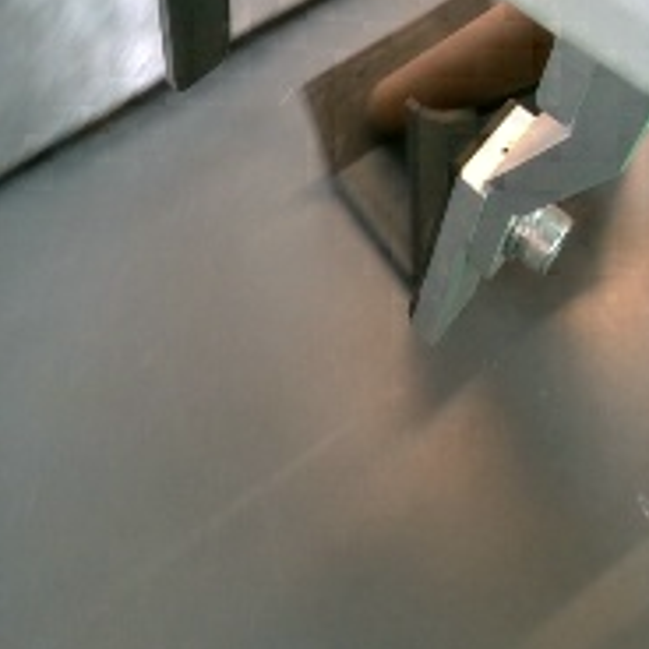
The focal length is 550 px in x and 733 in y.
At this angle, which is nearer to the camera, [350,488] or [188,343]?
[350,488]

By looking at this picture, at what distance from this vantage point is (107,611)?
0.650ft

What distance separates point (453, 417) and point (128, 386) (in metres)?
0.14

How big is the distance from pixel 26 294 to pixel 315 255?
0.535ft

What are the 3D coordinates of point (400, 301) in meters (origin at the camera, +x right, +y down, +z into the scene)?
(0.033, -0.008, 0.251)

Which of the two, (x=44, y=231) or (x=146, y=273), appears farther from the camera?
(x=44, y=231)

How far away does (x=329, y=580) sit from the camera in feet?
0.64

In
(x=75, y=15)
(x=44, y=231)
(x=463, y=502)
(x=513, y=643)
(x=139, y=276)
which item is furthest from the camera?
(x=75, y=15)

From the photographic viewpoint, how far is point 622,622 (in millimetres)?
177

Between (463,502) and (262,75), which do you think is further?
(262,75)

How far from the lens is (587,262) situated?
0.811ft

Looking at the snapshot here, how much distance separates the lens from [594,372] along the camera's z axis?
8.68 inches

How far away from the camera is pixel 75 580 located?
8.09 inches

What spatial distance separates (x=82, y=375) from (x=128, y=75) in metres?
0.18

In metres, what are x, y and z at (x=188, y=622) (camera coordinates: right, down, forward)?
(-0.047, 0.078, 0.193)

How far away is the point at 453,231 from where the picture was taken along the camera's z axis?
0.11 meters

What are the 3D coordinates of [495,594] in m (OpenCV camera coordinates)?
(0.054, 0.064, 0.186)

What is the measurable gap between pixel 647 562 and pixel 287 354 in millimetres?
139

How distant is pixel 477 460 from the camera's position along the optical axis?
0.686ft

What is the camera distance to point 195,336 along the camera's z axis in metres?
0.26

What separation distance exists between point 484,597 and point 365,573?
3.8 cm

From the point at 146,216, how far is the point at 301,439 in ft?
0.50

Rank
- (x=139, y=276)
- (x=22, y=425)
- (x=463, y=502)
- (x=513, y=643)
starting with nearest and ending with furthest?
(x=513, y=643)
(x=463, y=502)
(x=22, y=425)
(x=139, y=276)
